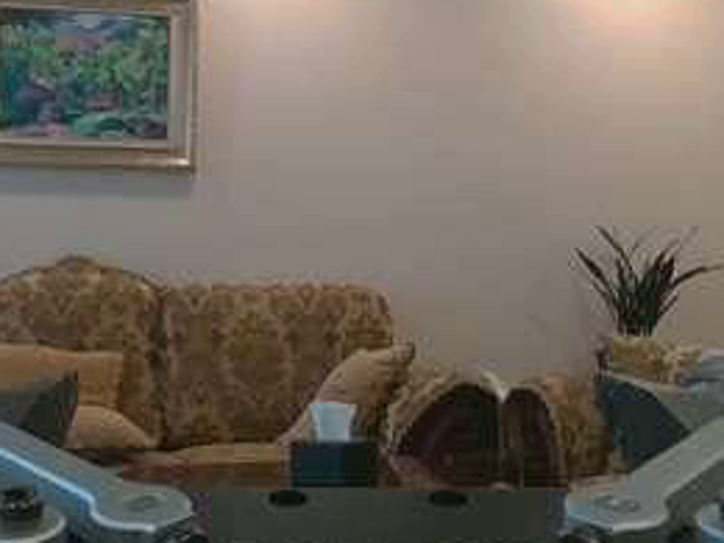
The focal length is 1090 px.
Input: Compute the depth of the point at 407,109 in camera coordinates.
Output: 160.9 in.
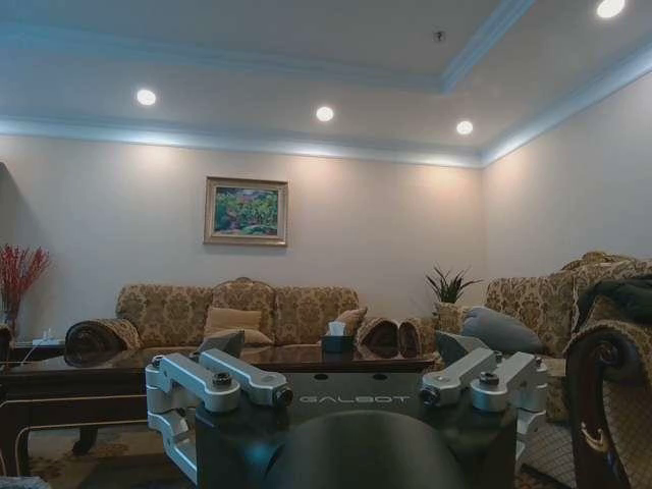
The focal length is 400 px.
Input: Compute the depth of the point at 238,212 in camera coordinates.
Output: 152.1 in.
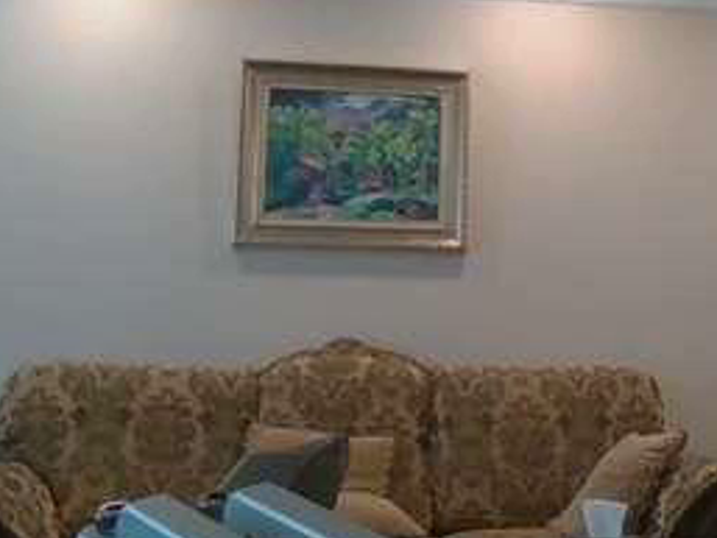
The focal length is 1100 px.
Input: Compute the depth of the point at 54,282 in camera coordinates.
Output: 150.3 in.
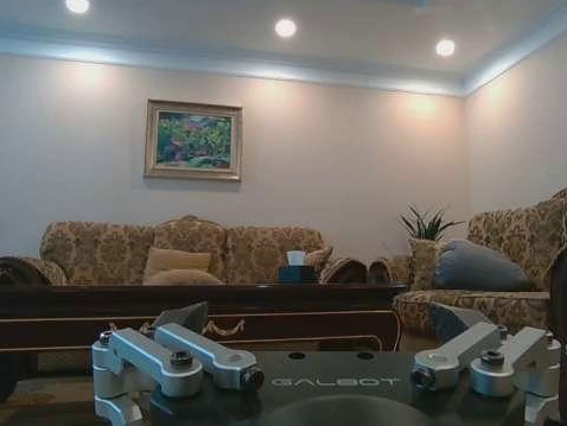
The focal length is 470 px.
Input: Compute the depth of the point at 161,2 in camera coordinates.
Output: 135.0 in.
